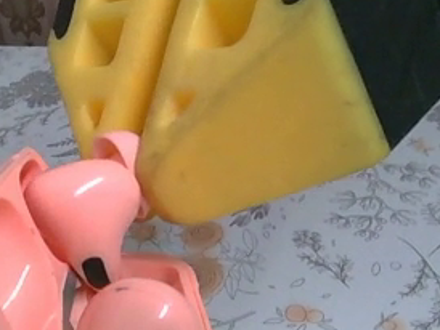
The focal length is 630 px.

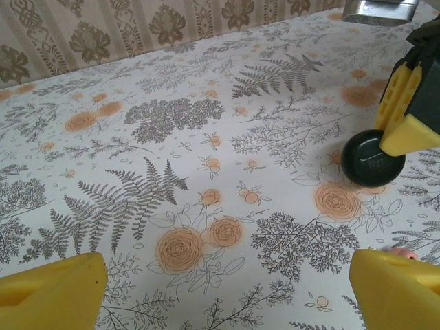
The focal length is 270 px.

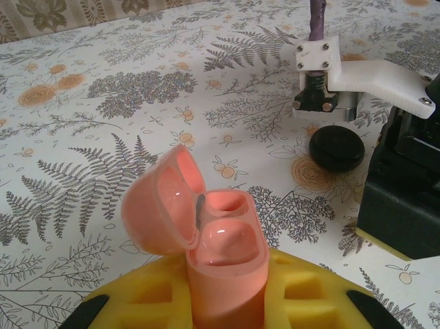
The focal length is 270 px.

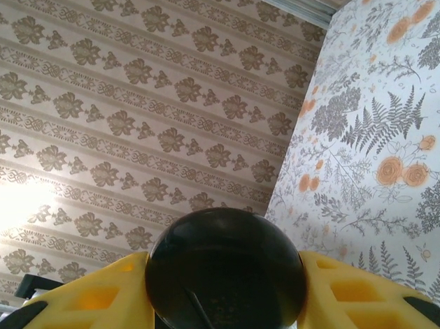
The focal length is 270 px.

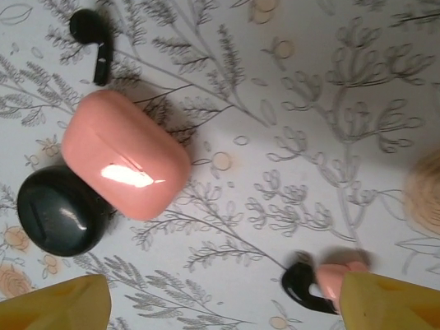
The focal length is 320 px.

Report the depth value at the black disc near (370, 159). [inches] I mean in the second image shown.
8.7 in
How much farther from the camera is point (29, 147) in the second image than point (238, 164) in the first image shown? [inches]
9.1 in
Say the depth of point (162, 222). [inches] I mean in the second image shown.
9.6 in
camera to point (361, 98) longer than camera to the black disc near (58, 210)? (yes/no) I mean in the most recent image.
no
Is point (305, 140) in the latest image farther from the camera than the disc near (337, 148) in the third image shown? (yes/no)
no
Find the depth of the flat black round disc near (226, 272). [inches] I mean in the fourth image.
2.9 in
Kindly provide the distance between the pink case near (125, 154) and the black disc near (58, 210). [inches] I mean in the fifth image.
2.0 in
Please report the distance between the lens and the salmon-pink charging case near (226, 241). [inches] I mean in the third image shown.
2.9 in
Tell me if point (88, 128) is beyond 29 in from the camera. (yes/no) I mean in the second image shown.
no
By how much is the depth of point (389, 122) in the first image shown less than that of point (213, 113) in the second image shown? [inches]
9.3 in
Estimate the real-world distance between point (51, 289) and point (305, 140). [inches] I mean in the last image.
4.1 in
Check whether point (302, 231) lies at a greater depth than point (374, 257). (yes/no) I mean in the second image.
yes
